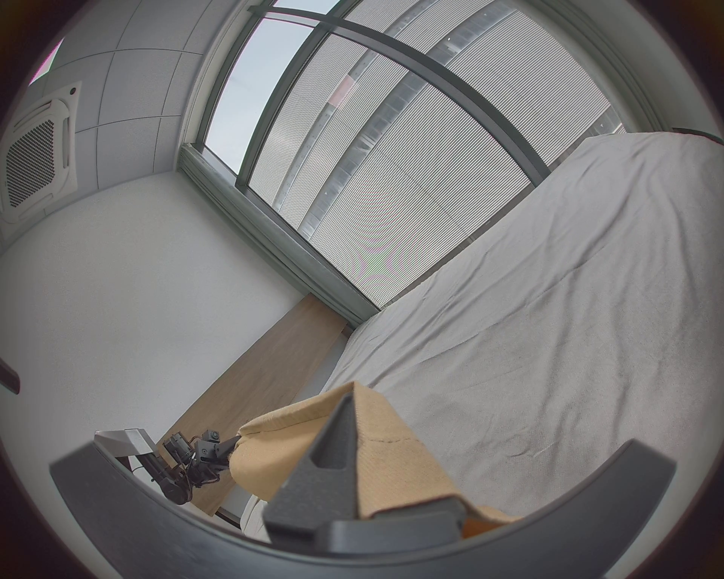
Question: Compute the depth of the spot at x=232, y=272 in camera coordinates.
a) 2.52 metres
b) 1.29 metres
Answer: b

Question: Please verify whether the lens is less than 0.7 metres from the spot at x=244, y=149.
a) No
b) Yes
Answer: a

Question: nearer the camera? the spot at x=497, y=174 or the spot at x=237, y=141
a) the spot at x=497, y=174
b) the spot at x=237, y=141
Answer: a

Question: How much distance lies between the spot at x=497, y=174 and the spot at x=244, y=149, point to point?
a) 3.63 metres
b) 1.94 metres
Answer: b

